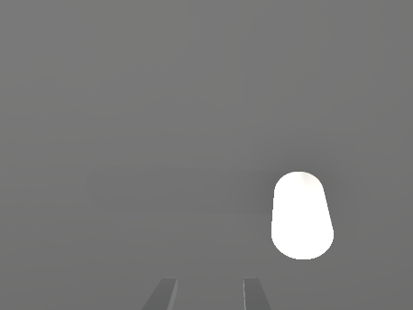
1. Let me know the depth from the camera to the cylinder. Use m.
0.180
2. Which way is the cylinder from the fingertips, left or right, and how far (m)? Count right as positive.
+0.048
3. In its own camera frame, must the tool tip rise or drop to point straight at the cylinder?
up
